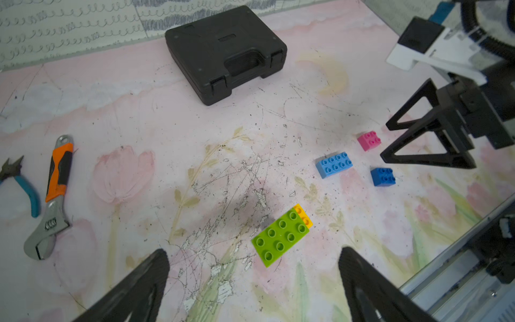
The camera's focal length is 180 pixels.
> Lateral avoidance of the light blue brick near column 337, row 163: which direction should the gripper move?
Left
> Thinking about the lime green brick near column 283, row 234, would the light blue brick near column 337, row 163 need to go farther away from the camera or closer to the camera to end up in the same spot?
Closer
> Which way, up or down in the image, would the lime green brick near column 283, row 234 have to slide to end up at the light blue brick near column 337, row 163?
Up
